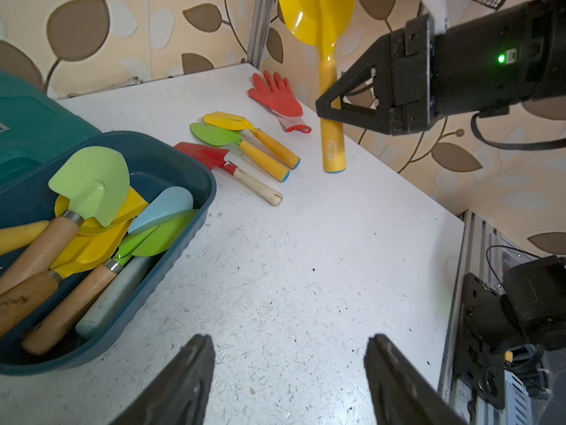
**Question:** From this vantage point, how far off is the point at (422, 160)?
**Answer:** 24.0 inches.

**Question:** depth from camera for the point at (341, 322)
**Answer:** 12.7 inches.

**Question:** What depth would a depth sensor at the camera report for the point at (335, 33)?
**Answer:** 8.3 inches.

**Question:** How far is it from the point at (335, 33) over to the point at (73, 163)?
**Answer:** 11.9 inches.

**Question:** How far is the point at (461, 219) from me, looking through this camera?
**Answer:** 23.8 inches.

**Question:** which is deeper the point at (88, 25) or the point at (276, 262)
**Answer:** The point at (88, 25).

